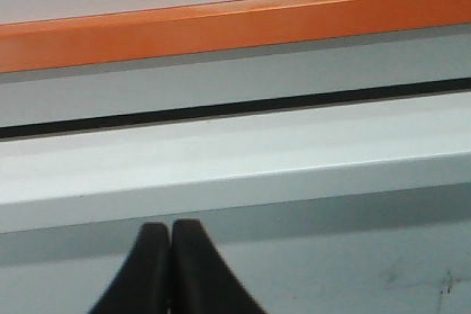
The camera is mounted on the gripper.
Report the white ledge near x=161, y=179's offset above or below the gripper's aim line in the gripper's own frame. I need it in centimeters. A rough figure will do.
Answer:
The gripper should go 6cm down.
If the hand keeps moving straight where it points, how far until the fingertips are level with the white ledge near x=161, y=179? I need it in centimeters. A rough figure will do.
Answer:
About 16cm along the axis.
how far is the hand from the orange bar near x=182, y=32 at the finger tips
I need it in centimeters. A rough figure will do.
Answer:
It measures 19cm.
